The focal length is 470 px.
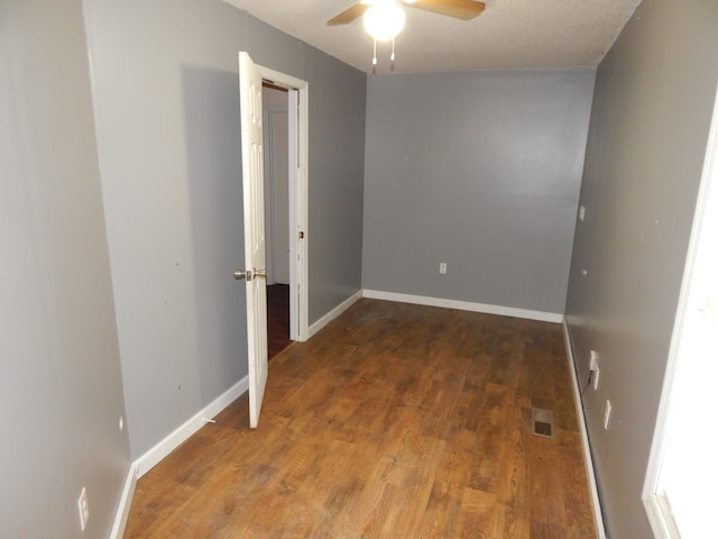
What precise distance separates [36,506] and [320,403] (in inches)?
73.9

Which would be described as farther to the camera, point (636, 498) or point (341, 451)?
point (341, 451)

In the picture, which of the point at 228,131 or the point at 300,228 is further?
the point at 300,228

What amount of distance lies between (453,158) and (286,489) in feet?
11.5

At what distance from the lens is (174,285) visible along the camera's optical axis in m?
2.36

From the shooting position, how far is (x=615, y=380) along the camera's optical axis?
2080 mm

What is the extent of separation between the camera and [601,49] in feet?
11.3

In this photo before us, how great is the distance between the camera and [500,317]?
478 centimetres

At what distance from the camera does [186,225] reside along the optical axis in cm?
240

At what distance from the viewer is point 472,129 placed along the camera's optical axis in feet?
14.9

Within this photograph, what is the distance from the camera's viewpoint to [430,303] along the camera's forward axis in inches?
200

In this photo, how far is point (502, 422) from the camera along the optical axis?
2.83 m

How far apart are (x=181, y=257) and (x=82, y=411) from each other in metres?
0.96

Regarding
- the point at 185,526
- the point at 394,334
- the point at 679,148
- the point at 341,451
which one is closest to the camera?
the point at 679,148

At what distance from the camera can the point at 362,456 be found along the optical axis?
2.47 meters

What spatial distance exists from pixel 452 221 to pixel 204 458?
10.9 feet

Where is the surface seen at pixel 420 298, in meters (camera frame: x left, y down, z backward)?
(-0.67, 0.31, -5.12)

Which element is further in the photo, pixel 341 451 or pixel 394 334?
pixel 394 334

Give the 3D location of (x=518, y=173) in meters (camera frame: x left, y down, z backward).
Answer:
(-1.53, -0.92, -4.48)

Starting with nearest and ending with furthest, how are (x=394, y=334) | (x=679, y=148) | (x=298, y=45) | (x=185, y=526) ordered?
(x=679, y=148)
(x=185, y=526)
(x=298, y=45)
(x=394, y=334)

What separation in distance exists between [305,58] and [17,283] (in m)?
2.86

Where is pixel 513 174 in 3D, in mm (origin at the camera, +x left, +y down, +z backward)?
(-1481, -910, -4500)

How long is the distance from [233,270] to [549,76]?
3.29 meters
